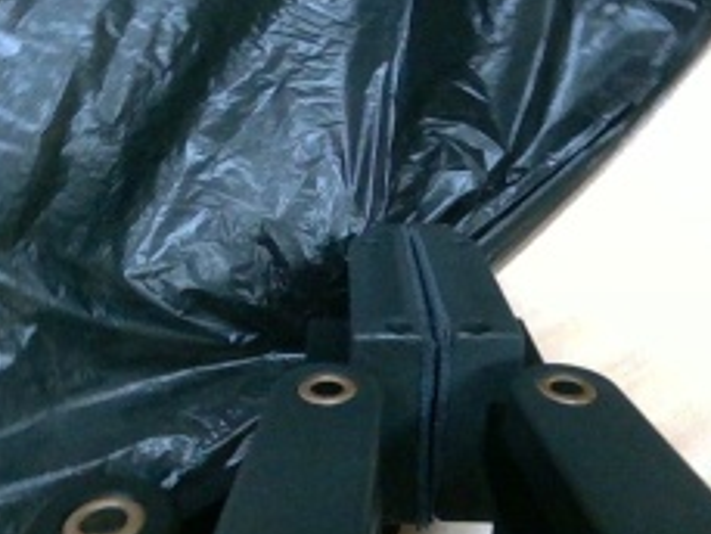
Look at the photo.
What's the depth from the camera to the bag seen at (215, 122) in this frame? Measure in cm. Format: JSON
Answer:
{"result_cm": 10.7}
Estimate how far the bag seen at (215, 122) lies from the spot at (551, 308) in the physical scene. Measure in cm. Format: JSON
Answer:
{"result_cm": 6.3}
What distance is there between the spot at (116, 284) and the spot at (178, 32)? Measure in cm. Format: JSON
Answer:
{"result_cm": 4.2}
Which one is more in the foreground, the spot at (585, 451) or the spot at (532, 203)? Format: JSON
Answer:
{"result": "spot at (585, 451)"}
